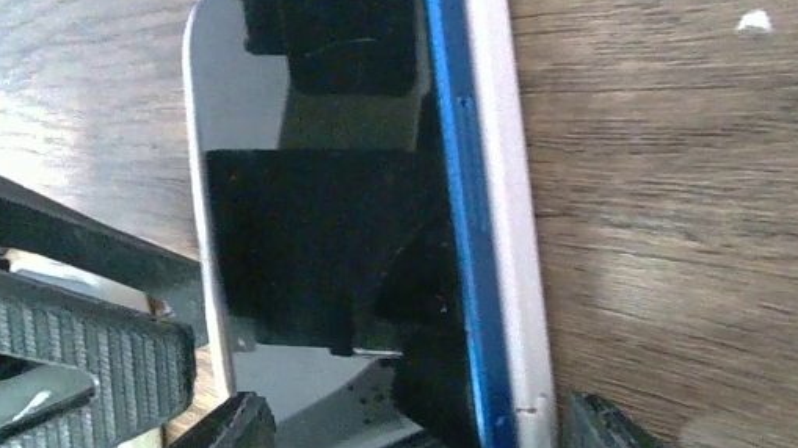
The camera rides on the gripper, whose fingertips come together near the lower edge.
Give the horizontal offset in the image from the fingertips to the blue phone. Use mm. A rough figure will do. 14 to the left
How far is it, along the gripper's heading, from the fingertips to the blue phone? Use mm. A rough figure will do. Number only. 24
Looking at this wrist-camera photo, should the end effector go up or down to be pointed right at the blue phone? up
